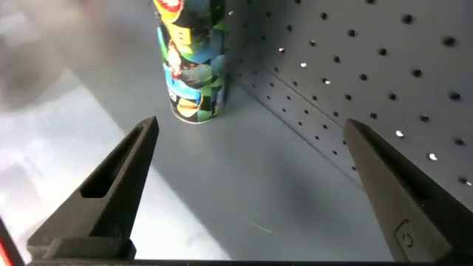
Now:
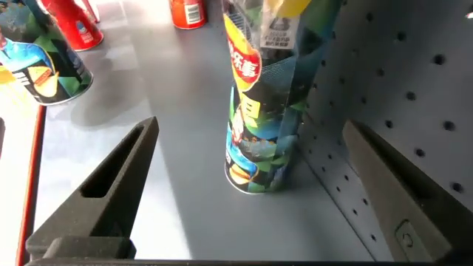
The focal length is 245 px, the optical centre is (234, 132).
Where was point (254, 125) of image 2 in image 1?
[189, 52]
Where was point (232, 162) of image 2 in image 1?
[177, 97]
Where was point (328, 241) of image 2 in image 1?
[271, 139]
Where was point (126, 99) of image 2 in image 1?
[43, 74]
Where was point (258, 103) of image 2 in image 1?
[187, 29]
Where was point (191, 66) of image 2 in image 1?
[102, 25]
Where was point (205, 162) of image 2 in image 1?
[152, 111]
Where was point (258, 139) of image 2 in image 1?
[195, 64]
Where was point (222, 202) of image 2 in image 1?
[179, 137]
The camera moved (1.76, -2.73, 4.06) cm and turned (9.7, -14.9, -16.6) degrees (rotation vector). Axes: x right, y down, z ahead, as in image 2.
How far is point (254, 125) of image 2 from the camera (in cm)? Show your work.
Match in image 1: (189, 52)
Lens distortion: small
Without the rotation = (189, 52) rotated by (-9.7, 14.9, 16.6) degrees = (271, 96)
Disparity in y = 96 - 125 = -29 px
Pixels from centre = 96 - 132 = -36 px
Depth = (focal length * move down - pixels from centre * move ahead) / disparity = (245 * (-2.73) - (-36) * 4.06) / (-29) = (-668.85 - (-146.16)) / (-29) = -522.69 / (-29) = 18.0 cm
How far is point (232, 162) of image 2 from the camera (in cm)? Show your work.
Match in image 1: (177, 97)
Lens distortion: small
Without the rotation = (177, 97) rotated by (-9.7, 14.9, 16.6) degrees = (247, 133)
Disparity in y = 133 - 162 = -29 px
Pixels from centre = 133 - 132 = 1 px
Depth = (focal length * move down - pixels from centre * move ahead) / disparity = (245 * (-2.73) - 1 * 4.06) / (-29) = (-668.85 - 4.06) / (-29) = -672.91 / (-29) = 23.2 cm
